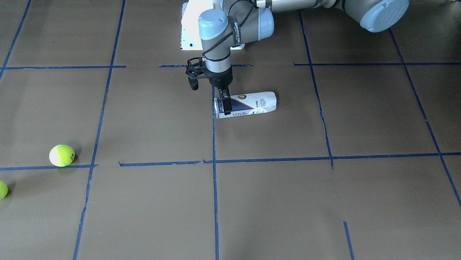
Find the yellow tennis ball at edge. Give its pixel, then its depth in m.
(4, 188), 0.740 m
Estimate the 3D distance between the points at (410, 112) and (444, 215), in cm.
37.1
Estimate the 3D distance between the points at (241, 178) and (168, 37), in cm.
67.3
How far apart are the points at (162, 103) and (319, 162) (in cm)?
59.3
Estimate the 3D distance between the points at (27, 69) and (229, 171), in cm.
85.9
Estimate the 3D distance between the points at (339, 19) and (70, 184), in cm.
125.4
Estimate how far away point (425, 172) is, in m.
0.850
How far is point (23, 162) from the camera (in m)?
0.808
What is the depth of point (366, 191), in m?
0.814
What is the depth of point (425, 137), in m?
0.912
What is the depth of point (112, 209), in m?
0.757
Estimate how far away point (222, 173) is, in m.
0.816
